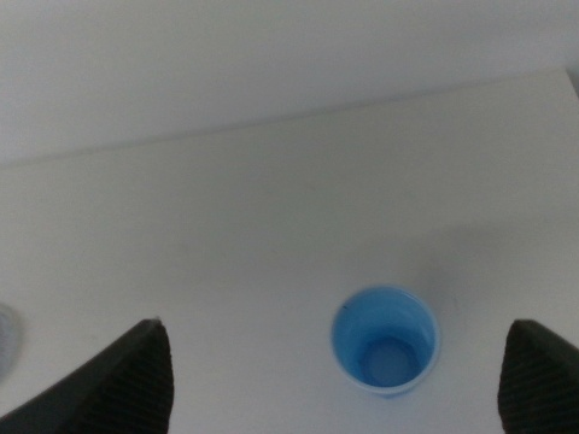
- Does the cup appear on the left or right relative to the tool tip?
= right
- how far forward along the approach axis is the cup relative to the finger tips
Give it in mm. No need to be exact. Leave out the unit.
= 266
